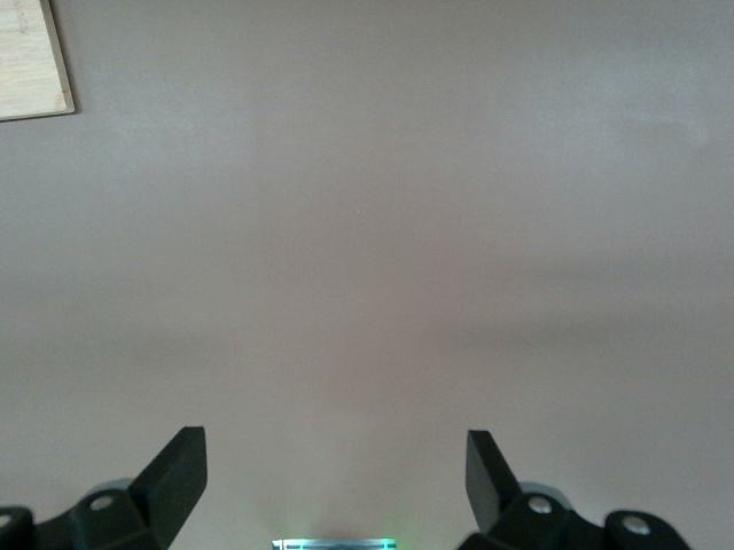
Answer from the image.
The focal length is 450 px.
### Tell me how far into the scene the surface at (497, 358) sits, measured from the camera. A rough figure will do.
Depth: 63 cm.

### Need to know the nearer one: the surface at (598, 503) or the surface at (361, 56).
Closer: the surface at (361, 56)

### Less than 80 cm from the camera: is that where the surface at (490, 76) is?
yep

